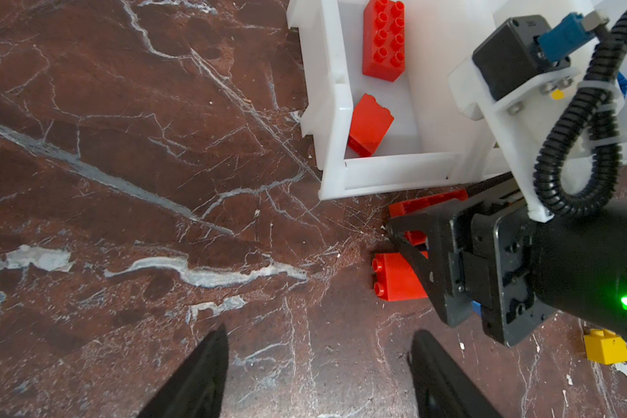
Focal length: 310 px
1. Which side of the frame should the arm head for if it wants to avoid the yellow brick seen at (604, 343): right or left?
left
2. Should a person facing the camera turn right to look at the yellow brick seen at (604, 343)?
no
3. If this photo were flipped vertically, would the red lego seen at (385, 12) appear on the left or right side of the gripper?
right
